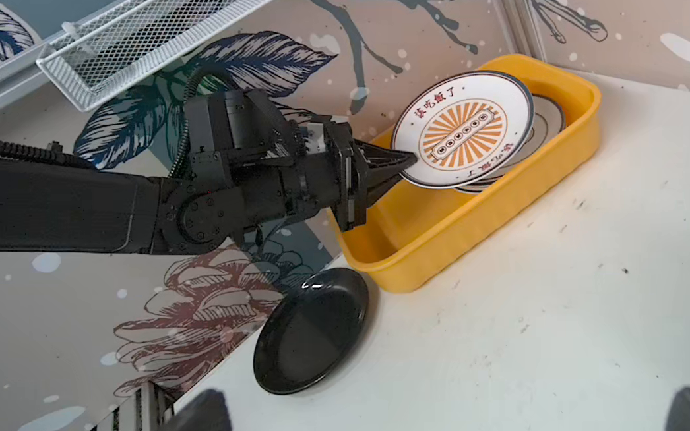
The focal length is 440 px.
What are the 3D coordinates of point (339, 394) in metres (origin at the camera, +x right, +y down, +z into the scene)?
(0.002, 0.168, 0.492)

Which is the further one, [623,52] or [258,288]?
[258,288]

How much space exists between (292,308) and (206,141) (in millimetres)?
252

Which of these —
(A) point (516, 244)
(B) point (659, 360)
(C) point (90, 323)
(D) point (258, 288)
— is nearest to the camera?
(B) point (659, 360)

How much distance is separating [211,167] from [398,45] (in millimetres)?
351

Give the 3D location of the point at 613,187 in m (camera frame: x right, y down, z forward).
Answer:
(0.302, -0.027, 0.447)

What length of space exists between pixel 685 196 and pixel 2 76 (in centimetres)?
67.0

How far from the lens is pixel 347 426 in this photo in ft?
1.516

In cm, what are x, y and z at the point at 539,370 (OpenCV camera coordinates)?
(17.1, 12.7, 37.7)

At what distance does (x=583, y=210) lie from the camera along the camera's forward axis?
1.487ft

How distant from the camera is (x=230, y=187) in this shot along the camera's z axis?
42.4 centimetres

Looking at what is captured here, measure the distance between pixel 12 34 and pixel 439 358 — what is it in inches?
20.17

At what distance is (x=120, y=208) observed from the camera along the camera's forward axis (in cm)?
36.5

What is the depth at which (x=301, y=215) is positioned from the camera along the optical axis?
479 mm

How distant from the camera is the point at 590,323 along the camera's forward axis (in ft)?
1.229

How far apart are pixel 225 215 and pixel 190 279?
0.272 metres

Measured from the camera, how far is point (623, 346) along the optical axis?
13.58 inches

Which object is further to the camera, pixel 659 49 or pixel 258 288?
pixel 258 288

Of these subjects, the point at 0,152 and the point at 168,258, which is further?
the point at 168,258

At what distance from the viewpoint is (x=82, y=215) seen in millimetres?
351

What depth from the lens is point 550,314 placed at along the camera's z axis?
1.322 feet

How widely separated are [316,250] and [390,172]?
0.832ft

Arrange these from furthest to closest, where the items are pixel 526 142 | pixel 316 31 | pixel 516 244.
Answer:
pixel 316 31 > pixel 526 142 > pixel 516 244
